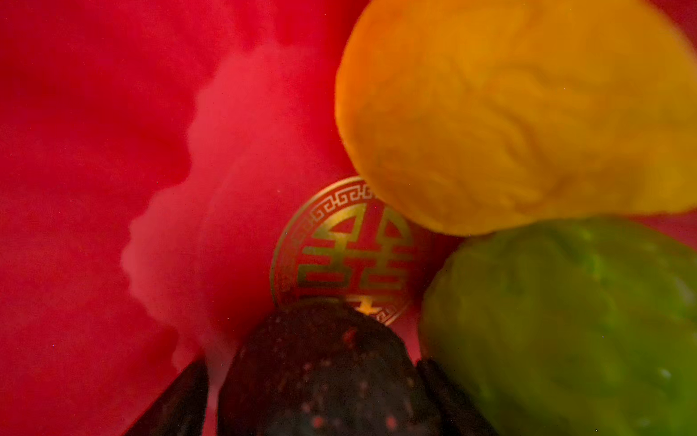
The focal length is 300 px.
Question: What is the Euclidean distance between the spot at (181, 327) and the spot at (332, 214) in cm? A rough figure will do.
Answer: roughly 6 cm

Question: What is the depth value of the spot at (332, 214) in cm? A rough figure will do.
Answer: roughly 9 cm

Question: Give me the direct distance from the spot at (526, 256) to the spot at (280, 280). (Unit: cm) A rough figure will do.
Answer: roughly 7 cm

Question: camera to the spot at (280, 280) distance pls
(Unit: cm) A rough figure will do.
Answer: roughly 9 cm

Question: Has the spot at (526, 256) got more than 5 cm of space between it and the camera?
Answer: yes

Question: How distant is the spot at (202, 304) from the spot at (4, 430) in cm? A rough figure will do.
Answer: roughly 5 cm

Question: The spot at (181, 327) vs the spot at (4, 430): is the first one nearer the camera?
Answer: no

